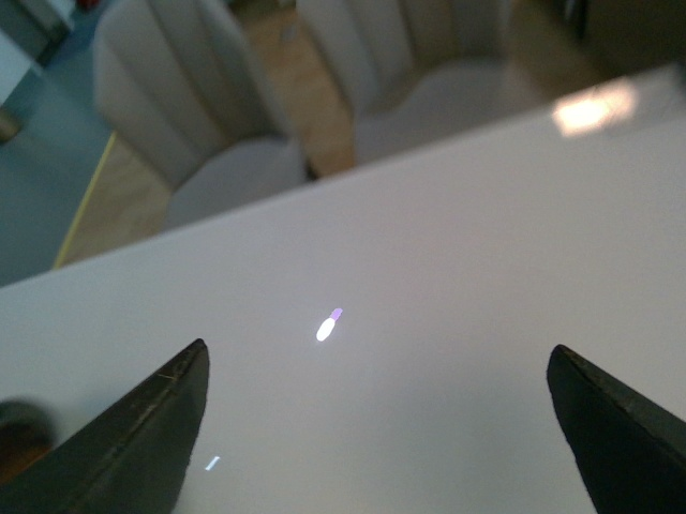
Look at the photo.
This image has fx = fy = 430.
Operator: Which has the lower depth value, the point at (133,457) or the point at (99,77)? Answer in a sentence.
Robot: From the camera's viewpoint, the closer of the point at (133,457) and the point at (99,77) is the point at (133,457).
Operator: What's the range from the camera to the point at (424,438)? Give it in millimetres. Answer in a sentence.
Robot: Looking through the camera, the point at (424,438) is about 383 millimetres away.
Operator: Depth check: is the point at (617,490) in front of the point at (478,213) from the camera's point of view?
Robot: Yes.
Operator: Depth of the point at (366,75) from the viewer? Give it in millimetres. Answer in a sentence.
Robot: The range from the camera to the point at (366,75) is 1091 millimetres.
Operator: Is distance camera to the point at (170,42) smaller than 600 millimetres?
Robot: No.
